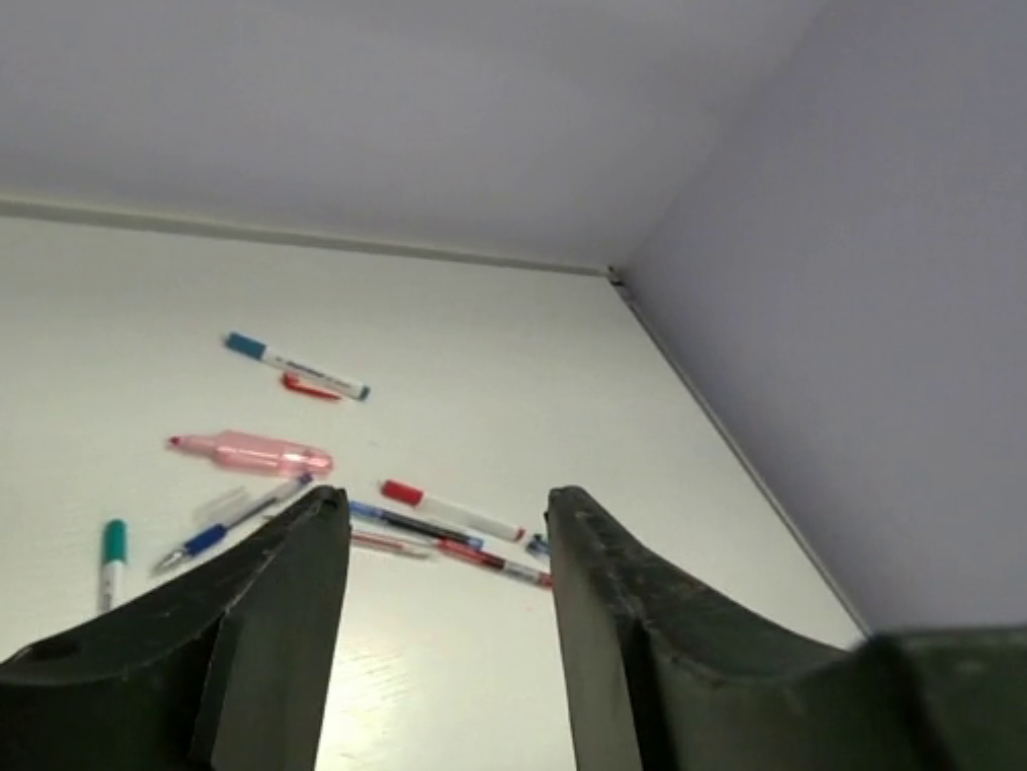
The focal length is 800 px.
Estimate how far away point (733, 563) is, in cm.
76.6
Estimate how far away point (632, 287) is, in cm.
109.8
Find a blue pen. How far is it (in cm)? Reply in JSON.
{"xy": [212, 534], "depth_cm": 50.8}
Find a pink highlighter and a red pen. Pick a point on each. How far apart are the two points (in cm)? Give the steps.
Pink highlighter: at (238, 451), depth ≈ 56.5 cm
Red pen: at (492, 563), depth ≈ 61.1 cm
Offset across the image ≈ 20.1 cm
Depth offset = 61.1 - 56.5 = 4.6 cm
Total distance = sqrt(offset across the image^2 + depth offset^2) = sqrt(20.1^2 + 4.6^2) = 20.6 cm
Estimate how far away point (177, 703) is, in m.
0.069
